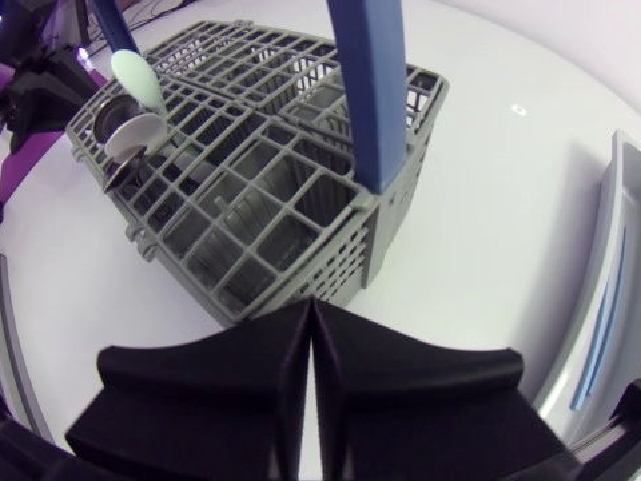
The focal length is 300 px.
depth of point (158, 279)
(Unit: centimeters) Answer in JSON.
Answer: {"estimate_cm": 23}
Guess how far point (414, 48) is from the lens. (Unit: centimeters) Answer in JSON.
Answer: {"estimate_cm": 35}
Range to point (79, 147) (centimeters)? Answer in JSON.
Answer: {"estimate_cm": 14}
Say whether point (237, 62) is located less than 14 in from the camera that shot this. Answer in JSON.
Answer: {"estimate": true}
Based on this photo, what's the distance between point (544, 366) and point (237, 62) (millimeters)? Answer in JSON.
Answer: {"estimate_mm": 295}
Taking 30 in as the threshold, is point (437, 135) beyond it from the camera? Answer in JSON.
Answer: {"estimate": false}
